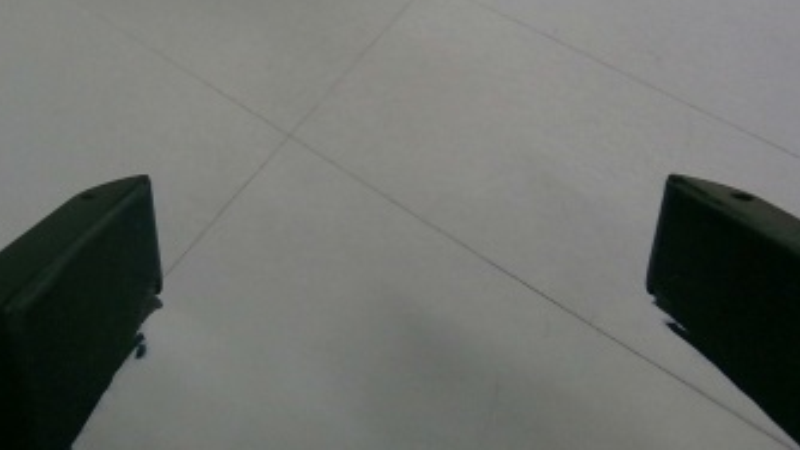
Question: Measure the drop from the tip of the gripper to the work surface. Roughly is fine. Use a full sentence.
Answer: The fingertips are 2 inches off the work surface.

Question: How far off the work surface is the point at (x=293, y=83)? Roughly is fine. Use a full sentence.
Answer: Measured up from the work surface, the point at (x=293, y=83) is at 0 inches.

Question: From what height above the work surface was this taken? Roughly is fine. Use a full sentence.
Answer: The lens's height over the work surface is 6 inches.

